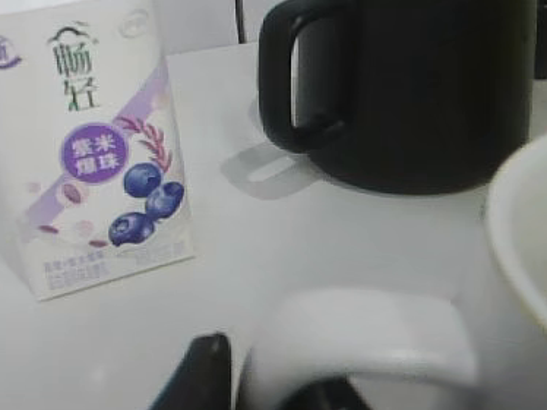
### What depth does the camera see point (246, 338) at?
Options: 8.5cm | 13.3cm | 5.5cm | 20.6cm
20.6cm

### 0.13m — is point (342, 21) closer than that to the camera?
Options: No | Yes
No

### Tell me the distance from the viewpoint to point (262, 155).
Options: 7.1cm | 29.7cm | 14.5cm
29.7cm

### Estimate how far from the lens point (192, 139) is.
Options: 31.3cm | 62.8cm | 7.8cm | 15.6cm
31.3cm

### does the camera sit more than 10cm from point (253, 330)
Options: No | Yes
Yes

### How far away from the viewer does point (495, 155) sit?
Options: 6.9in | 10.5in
10.5in

